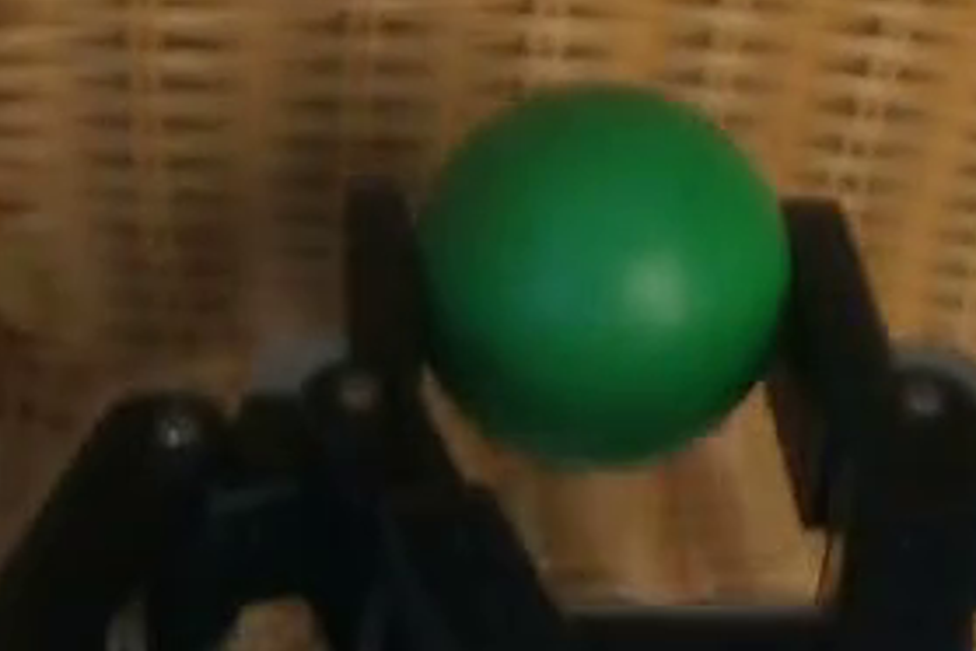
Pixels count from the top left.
the ball distance from lens:
0.196 meters
the ball_width:
0.035 meters
